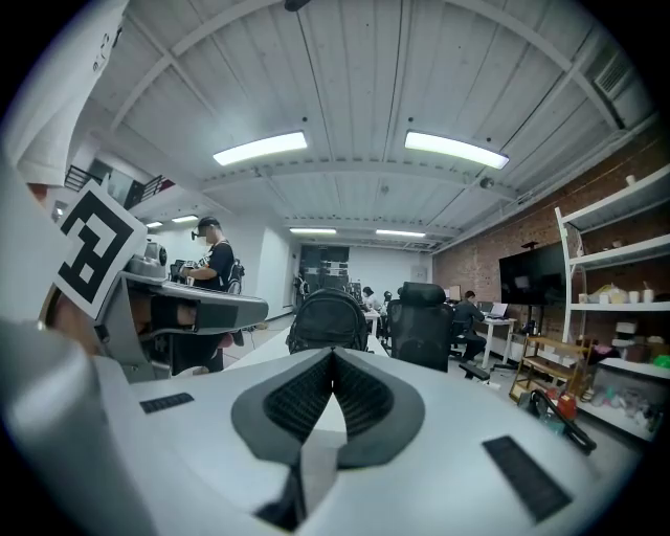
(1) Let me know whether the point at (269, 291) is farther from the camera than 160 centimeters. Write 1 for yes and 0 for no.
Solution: 1
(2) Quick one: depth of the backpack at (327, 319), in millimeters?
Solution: Around 566 millimeters
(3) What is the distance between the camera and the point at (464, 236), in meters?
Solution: Around 3.217 meters
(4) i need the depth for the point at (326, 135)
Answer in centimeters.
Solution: Around 158.8 centimeters
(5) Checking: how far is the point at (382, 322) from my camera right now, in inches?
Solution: Around 92.0 inches
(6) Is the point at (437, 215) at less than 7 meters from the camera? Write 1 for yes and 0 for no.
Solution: 1
